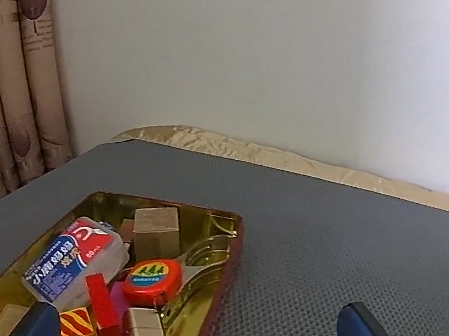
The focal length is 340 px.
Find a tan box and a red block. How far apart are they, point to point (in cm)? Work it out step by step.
Tan box: pixel (157, 228), depth ≈ 31.8 cm
Red block: pixel (108, 324), depth ≈ 21.7 cm
Gap in the image plane ≈ 6.6 cm
Depth gap = 31.8 − 21.7 = 10.1 cm
Distance = √(gap in the image plane² + depth gap²) = √(6.6² + 10.1²) = 12.1 cm
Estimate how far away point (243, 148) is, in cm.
58.9
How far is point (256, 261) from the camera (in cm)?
34.4
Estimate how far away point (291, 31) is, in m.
0.471
